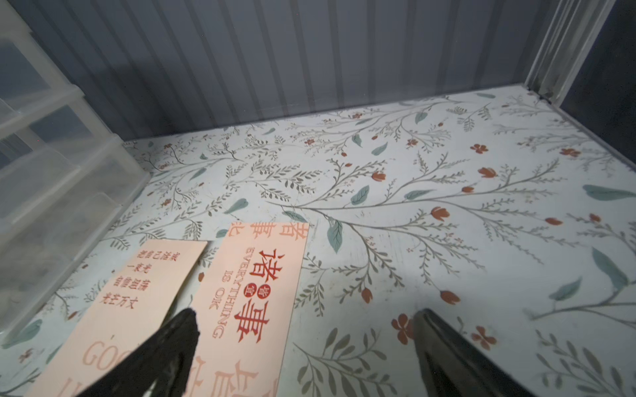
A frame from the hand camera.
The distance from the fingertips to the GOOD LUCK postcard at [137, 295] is 8 in.
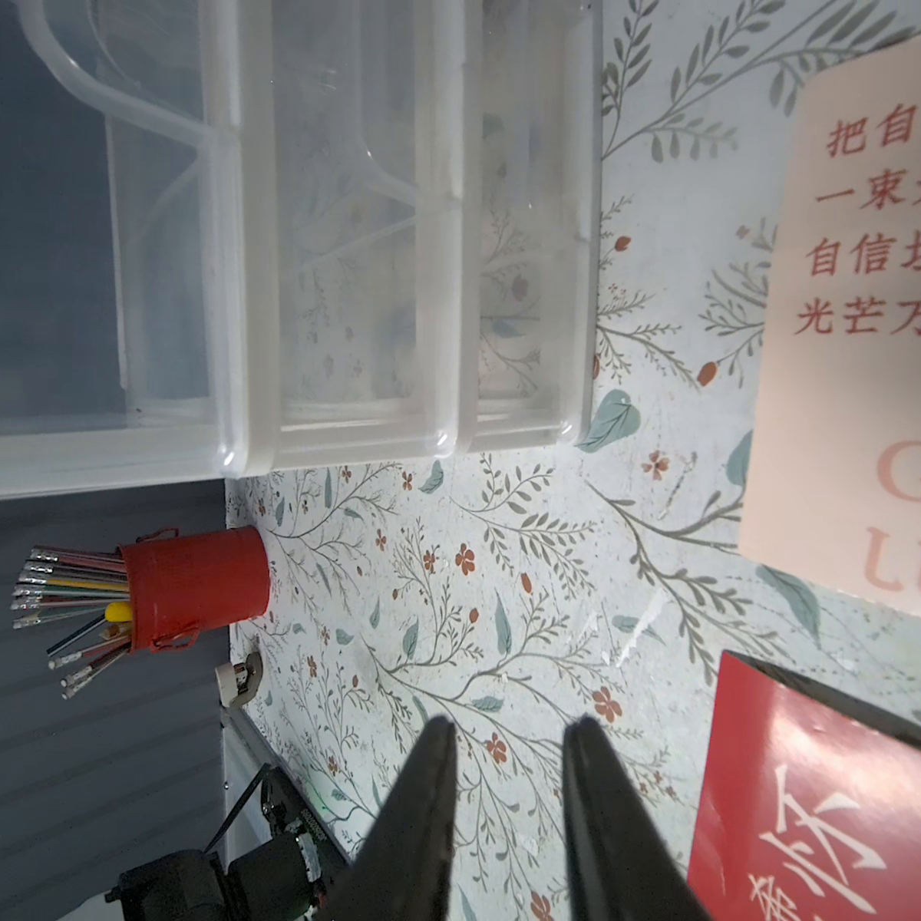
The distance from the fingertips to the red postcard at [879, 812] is 5 in.
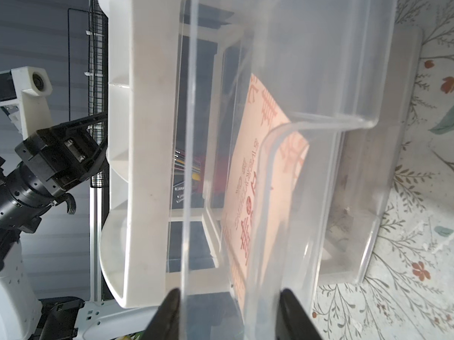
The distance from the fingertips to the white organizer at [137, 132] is 4 in.
